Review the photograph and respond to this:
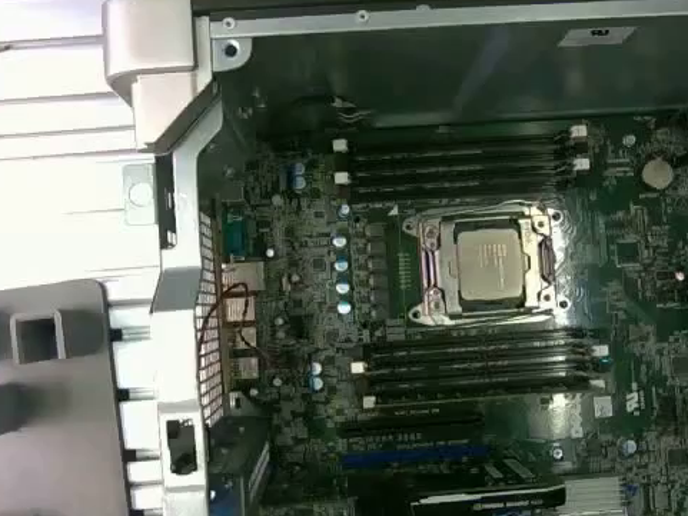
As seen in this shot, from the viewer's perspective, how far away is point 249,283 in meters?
0.33

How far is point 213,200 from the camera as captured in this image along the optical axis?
325mm

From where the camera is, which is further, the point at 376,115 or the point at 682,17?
the point at 376,115

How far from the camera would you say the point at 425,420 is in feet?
1.14

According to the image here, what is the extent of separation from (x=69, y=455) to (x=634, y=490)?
0.36 metres

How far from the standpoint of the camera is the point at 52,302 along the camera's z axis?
366 mm

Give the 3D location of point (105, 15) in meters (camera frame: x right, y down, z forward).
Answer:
(-0.091, -0.092, 0.219)

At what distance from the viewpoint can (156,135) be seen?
8.39 inches

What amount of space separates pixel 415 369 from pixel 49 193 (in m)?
0.27

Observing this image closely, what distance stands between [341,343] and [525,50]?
0.20 m

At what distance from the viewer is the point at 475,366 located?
35.2cm

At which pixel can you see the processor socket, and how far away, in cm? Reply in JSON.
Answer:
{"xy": [487, 262], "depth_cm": 35.2}

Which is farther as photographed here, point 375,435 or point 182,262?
point 375,435

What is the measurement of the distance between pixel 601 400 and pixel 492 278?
0.348 feet

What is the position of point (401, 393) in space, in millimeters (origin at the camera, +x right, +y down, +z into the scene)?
(36, 85, 349)

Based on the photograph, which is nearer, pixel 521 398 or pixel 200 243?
pixel 200 243

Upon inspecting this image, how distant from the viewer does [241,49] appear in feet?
0.71

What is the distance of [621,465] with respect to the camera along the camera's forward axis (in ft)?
1.15
